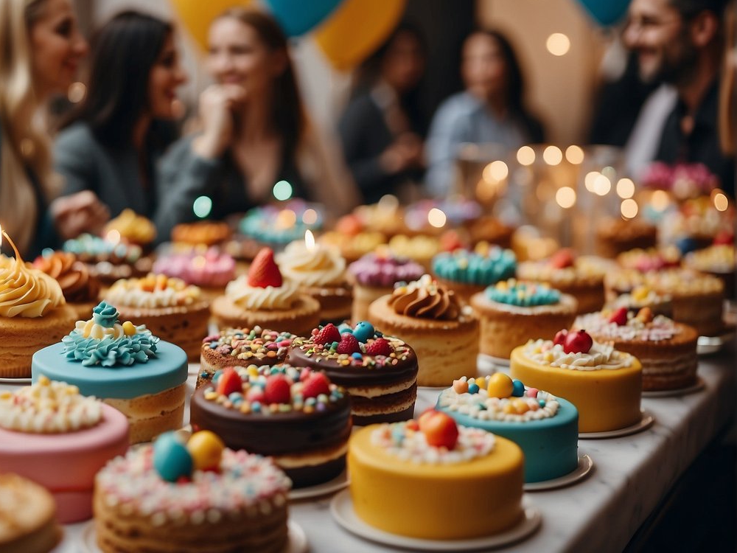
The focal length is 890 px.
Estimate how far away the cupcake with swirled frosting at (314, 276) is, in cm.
290.6
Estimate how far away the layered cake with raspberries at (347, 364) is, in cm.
207.0
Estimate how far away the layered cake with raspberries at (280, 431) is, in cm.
176.4
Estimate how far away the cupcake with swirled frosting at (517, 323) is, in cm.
271.1
